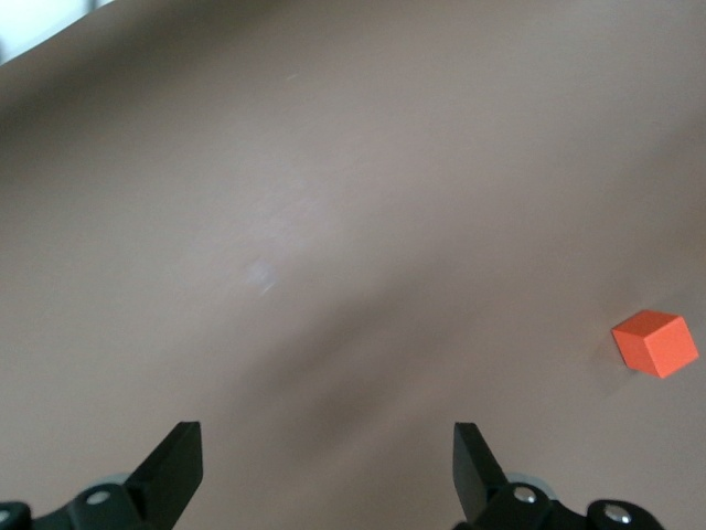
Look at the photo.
- Is the separation between the spot at (305, 267) and the camera under 20 cm?
- no
- depth of the spot at (328, 178)
Answer in cm.
- 42.7 cm
- Report the point-to-point distance between the spot at (521, 349) and the spot at (425, 269). Answer in cm.
- 14.1 cm
- need distance the spot at (328, 178) to the spot at (305, 267)
Answer in cm.
- 9.2 cm
- How far from the camera would you say the spot at (425, 269) is? Answer in cm.
- 44.7 cm
- 20 cm — is the spot at (569, 431) closer than that to the camera?
- no
- depth from camera for the spot at (36, 446)
Answer in cm.
- 40.0 cm
